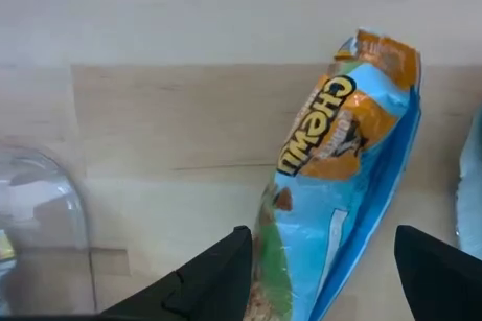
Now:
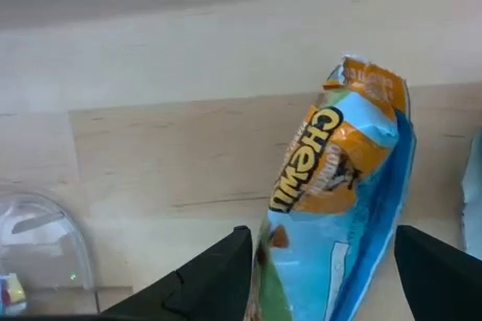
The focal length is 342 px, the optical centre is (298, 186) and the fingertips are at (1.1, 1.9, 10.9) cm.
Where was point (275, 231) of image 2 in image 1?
[280, 193]
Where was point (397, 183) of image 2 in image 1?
[399, 154]
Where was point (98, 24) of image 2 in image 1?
out of view
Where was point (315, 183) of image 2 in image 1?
[324, 148]
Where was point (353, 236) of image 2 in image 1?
[352, 205]
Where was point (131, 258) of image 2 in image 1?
[127, 220]
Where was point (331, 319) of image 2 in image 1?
[325, 282]
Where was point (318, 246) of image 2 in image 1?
[319, 211]
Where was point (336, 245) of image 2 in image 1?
[335, 212]
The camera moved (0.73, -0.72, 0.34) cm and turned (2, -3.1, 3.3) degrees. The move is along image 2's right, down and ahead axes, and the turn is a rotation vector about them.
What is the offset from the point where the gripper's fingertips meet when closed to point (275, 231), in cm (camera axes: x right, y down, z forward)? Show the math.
Match in image 1: (280, 193)
Lens distortion: small
Corrected for the turn = (280, 193) rotated by (-2, 3.1, -3.3) degrees = (299, 205)
Disparity in y = 205 − 231 = -26 px
Pixels from centre = 205 − 186 = 19 px
Depth = (focal length × move down − pixels from centre × move ahead) / disparity = (342 × (-0.72) − 19 × 0.34) / (-26) = (-246.24 − 6.46) / (-26) = -252.7 / (-26) = 9.7 cm
Right of the camera = (x − centre x) × depth / focal length = (275 − 298) × 9.7 / 342 = -0.7 cm
Down from the camera = (y − centre y) × depth / focal length = (231 − 186) × 9.7 / 342 = 1.3 cm
From the fingertips = (right, down, depth) − fingertips = (-0.7, 1.3, 9.7) − (1.1, 1.9, 10.9) = (-1.8, -0.6, -1.2) cm
If I closed now, would that point be between the fingertips? yes
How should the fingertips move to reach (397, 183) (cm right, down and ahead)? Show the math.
Match in image 1: (399, 154)
Lens distortion: small
Corrected for the turn = (399, 154) rotated by (-2, 3.1, -3.3) degrees = (417, 159)
Disparity in y = 159 − 183 = -24 px
Pixels from centre = 159 − 186 = -27 px
Depth = (focal length × move down − pixels from centre × move ahead) / disparity = (342 × (-0.72) − (-27) × 0.34) / (-24) = (-246.24 − (-9.18)) / (-24) = -237.06 / (-24) = 9.9 cm
Right of the camera = (x − centre x) × depth / focal length = (397 − 298) × 9.9 / 342 = 2.9 cm
Down from the camera = (y − centre y) × depth / focal length = (183 − 186) × 9.9 / 342 = -0.1 cm
From the fingertips = (right, down, depth) − fingertips = (2.9, -0.1, 9.9) − (1.1, 1.9, 10.9) = (1.8, -2.0, -1.0) cm
If I closed now, would that point be between the fingertips? no
